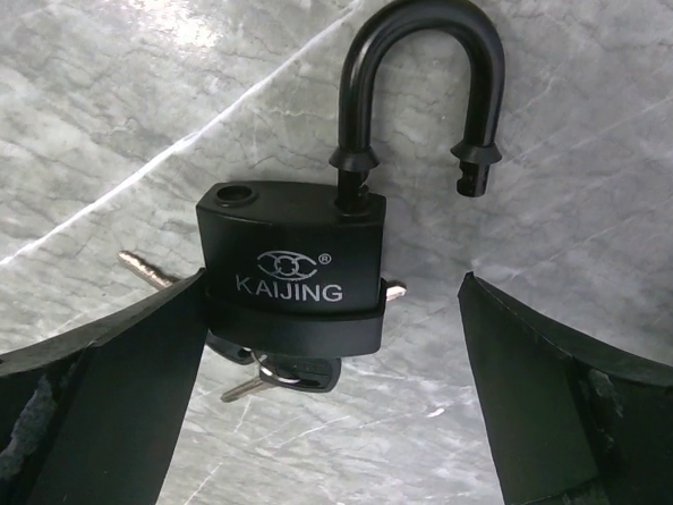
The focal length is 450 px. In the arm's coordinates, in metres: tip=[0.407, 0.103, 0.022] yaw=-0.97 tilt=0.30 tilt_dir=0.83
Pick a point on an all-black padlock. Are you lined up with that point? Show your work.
All-black padlock: pixel (297, 288)
Where the gripper would land: (333, 285)
Gap right in the picture ≈ -0.008 m
Gap up in the picture ≈ 0.015 m
Picture right, in the arm's axes = (cos(yaw), sin(yaw)) = (cos(-0.97), sin(-0.97)) = (0.565, -0.825)
Picture up, in the arm's axes = (-sin(yaw), cos(yaw)) = (0.825, 0.565)
Move = gap right * picture right + gap up * picture up = -0.008 * (0.565, -0.825) + 0.015 * (0.825, 0.565) = (0.008, 0.015) m
Goal = tip + move = (0.407, 0.103) + (0.008, 0.015) = (0.415, 0.118) m
Length of the move = sqrt(0.008^2 + 0.015^2) = 0.017 m
Lined up (within 0.02 m)? 0.017 < 0.02, so yes
